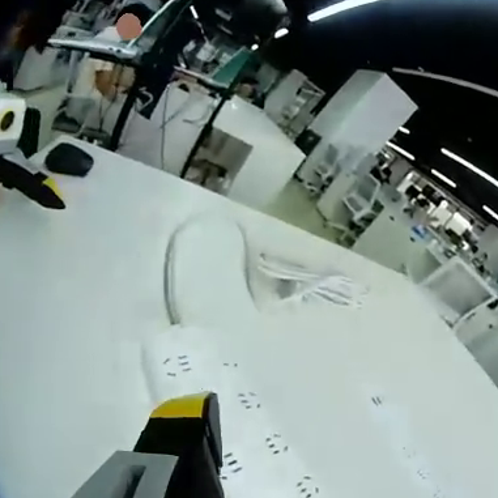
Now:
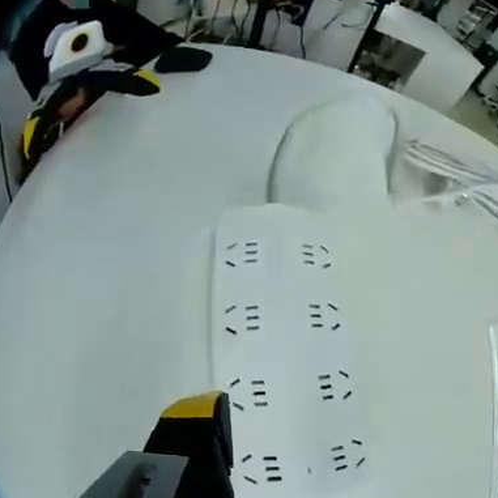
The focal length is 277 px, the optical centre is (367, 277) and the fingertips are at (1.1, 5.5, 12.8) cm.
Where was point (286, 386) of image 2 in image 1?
[247, 452]
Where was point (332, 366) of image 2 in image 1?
[270, 431]
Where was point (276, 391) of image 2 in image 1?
[241, 457]
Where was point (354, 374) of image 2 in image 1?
[284, 434]
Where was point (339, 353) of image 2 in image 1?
[269, 422]
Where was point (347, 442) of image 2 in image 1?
[301, 479]
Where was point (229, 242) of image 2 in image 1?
[163, 358]
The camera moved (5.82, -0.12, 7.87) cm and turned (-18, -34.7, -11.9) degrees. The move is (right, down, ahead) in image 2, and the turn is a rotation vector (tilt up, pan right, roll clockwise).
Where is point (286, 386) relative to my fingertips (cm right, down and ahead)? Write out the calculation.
In image 1: (247, 452)
Lens distortion: too large to triangulate
Estimated depth ≈ 14.9 cm
Right of the camera ≈ -4.7 cm
Down from the camera ≈ 6.4 cm
Offset = (right, down, depth) − fingertips = (-4.7, 6.4, 14.9) − (1.1, 5.5, 12.8) = (-5.8, 0.9, 2.1) cm
Is that point where the fingertips would close? no
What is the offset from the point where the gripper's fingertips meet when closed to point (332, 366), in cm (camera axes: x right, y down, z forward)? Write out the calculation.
In image 1: (270, 431)
Lens distortion: too large to triangulate
Estimated depth ≈ 16.5 cm
Right of the camera ≈ -2.1 cm
Down from the camera ≈ 5.6 cm
Offset = (right, down, depth) − fingertips = (-2.1, 5.6, 16.5) − (1.1, 5.5, 12.8) = (-3.2, 0.1, 3.7) cm
Is that point where the fingertips would close? no
